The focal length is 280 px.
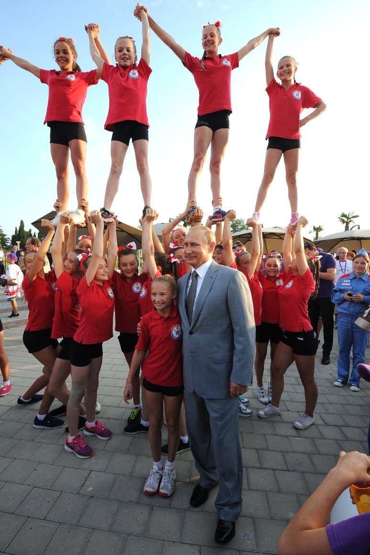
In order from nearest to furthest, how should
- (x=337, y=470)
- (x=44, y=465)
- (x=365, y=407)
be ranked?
1. (x=337, y=470)
2. (x=44, y=465)
3. (x=365, y=407)

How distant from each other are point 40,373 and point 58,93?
453 cm

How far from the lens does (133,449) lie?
125 inches

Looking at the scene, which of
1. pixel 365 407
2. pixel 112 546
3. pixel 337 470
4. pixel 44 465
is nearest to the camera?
pixel 337 470

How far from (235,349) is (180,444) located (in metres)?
1.83

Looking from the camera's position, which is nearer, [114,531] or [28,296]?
[114,531]

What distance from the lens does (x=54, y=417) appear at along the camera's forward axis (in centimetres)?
379

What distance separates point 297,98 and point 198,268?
3017 millimetres

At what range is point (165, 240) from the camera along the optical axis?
422cm

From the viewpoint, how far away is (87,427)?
344 cm

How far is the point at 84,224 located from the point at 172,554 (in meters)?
3.68

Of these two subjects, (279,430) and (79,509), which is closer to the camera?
(79,509)

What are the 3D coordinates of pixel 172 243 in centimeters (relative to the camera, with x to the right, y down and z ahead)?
(-18, -48, 406)

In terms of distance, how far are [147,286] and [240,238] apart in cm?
1063

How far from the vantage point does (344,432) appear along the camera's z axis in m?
3.55

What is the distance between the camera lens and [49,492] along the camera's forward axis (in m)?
2.54

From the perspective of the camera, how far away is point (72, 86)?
3688mm

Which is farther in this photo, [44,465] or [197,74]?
[197,74]

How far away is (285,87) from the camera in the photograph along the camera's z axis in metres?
3.88

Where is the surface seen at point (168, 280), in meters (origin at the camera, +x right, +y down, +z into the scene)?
(-0.14, 0.02, 2.51)

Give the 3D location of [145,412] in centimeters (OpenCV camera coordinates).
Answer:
(-50, 170, 357)

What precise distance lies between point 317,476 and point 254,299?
201cm

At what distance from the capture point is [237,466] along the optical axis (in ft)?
7.55
